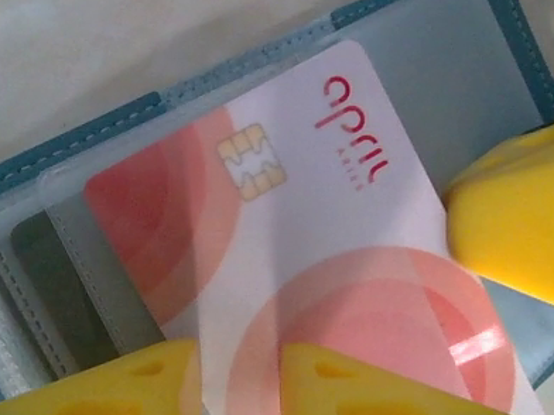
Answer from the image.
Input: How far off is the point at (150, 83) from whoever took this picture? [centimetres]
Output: 10.4 cm
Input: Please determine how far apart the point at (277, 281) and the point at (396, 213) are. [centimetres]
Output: 2.4 cm
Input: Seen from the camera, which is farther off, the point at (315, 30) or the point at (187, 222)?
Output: The point at (315, 30)
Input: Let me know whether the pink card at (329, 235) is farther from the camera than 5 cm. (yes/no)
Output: Yes
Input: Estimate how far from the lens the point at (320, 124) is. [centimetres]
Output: 9.5 cm
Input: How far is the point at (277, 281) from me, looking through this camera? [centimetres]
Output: 9.5 cm
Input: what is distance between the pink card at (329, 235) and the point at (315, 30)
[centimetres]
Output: 5.1 cm
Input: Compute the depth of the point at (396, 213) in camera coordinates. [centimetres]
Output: 9.9 cm
